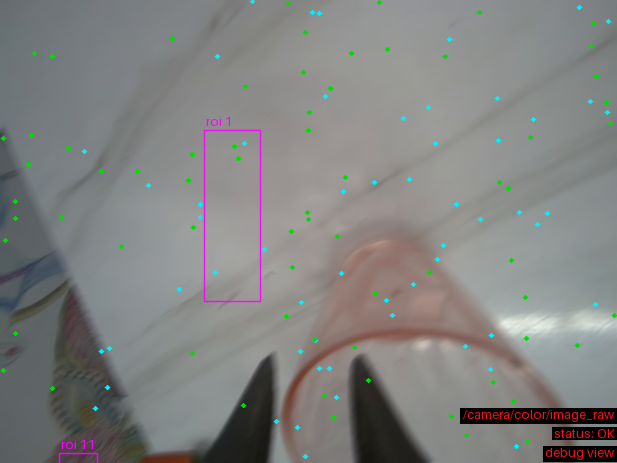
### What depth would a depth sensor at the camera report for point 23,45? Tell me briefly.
143 mm.

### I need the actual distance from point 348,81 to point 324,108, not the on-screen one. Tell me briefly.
Close to 15 mm.

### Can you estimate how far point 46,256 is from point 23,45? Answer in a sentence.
The distance is about 161 mm.

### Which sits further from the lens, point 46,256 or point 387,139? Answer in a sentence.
Point 46,256, it's more distant.

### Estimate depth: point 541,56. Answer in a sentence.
Its depth is about 100 mm.

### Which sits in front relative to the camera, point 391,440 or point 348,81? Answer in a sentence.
That would be point 391,440.

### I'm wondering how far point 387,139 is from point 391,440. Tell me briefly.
Looks like 106 mm.

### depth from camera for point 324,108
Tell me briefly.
Around 122 mm.

